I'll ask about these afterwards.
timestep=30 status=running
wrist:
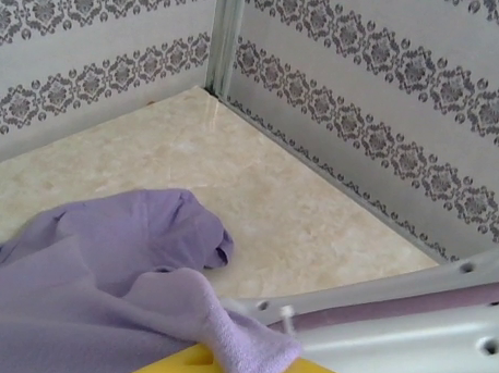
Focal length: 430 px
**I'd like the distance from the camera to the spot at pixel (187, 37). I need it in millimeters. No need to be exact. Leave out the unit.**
790

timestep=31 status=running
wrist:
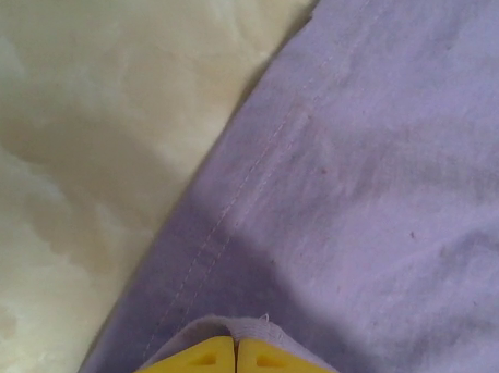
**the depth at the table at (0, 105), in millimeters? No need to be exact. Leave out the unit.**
109

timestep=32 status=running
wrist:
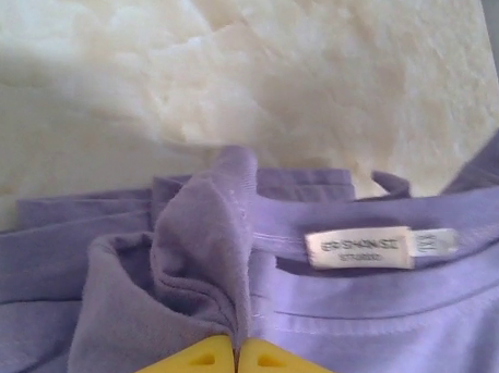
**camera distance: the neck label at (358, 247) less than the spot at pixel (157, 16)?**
Yes.

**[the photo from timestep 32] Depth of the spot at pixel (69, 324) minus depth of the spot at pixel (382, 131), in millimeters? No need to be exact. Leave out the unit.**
-204

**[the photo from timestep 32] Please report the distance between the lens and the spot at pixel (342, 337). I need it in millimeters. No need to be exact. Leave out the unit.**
170

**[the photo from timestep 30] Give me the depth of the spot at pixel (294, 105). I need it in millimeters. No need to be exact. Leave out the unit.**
812

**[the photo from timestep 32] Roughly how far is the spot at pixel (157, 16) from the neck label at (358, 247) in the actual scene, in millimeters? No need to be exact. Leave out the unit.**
154

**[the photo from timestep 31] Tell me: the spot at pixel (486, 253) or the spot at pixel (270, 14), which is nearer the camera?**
spot at pixel (270, 14)

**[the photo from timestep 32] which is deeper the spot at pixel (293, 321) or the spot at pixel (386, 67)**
spot at pixel (386, 67)

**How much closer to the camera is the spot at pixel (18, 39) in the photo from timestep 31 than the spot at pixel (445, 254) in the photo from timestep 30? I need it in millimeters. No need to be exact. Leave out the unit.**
611

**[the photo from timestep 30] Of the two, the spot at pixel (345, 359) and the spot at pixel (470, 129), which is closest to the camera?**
spot at pixel (345, 359)

